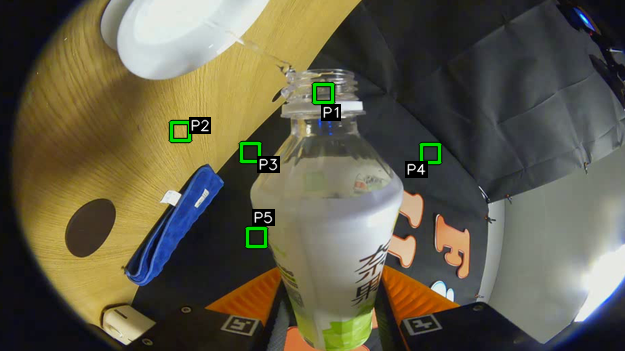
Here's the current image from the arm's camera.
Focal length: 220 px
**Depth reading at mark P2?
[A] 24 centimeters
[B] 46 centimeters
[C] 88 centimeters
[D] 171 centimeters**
A

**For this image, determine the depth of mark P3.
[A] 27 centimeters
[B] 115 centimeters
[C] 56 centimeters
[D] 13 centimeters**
C

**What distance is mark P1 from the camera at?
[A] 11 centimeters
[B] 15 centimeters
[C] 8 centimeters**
C

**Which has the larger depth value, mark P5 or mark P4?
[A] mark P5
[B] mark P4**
B

